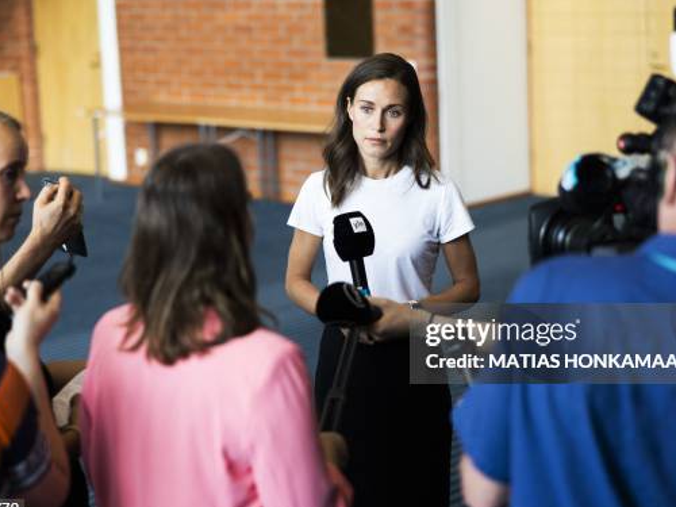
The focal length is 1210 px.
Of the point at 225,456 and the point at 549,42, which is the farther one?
the point at 549,42

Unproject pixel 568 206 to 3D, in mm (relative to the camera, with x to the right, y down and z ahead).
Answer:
(332, -68, 1751)

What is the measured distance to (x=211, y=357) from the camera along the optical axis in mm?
1639

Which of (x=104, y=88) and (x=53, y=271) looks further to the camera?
(x=104, y=88)

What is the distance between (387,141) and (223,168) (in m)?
1.07

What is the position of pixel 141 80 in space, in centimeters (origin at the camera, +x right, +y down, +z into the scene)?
(-153, -134, 942)

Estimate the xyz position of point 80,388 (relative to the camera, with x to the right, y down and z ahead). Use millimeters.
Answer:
(-440, 231, 2074)

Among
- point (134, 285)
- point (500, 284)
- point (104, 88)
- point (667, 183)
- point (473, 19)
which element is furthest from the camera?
point (104, 88)

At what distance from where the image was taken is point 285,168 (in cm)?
858

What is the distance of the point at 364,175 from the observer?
2.74 metres

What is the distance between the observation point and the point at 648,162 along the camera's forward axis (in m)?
1.71

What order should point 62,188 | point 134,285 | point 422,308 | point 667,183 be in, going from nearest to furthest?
point 667,183 → point 134,285 → point 62,188 → point 422,308

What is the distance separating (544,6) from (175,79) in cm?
288

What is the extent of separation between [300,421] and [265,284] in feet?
16.0

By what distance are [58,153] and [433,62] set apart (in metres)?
4.22

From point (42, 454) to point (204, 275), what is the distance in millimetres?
322

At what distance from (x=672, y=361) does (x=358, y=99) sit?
136 cm

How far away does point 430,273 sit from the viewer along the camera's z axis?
9.02 ft

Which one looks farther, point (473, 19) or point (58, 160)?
point (58, 160)

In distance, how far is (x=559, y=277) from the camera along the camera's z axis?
4.76 ft

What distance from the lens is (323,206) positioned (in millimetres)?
2738

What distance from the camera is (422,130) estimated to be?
275 cm

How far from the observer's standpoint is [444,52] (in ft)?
25.0
